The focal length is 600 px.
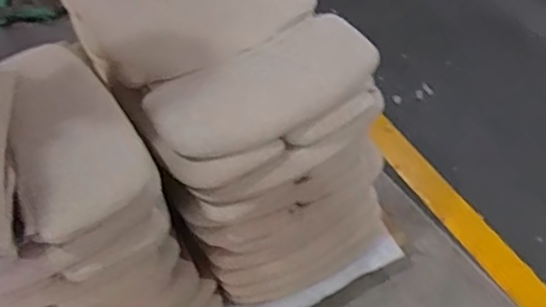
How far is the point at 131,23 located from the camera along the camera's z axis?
1.578 meters

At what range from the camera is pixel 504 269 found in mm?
1824

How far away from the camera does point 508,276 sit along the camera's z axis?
1811 millimetres

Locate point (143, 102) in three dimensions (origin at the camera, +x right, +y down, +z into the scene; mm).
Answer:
(-244, -96, 1128)

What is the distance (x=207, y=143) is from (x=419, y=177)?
3.223ft

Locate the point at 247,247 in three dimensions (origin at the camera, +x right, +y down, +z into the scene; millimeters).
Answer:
(-57, 206, 1316)

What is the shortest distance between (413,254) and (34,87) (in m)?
1.112

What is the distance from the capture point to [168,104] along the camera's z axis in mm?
1125

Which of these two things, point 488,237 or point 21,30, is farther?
point 21,30

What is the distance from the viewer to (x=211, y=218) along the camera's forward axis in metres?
1.185

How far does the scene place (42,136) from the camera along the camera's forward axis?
40.45 inches

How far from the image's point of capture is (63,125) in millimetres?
1048

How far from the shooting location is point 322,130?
3.784 ft

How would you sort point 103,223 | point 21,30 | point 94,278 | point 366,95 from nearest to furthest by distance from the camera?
point 103,223 < point 94,278 < point 366,95 < point 21,30

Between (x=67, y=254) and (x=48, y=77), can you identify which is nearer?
(x=67, y=254)

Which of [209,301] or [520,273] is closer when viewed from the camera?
[209,301]

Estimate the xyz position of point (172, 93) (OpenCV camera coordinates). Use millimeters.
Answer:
(-190, -114, 1133)

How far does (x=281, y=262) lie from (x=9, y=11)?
156.5 cm

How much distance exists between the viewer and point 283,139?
1125 millimetres

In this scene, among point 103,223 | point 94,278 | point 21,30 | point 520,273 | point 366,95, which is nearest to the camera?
point 103,223

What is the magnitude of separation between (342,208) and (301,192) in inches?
6.75

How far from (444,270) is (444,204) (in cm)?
27.4

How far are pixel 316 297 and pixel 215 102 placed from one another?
62.2 centimetres
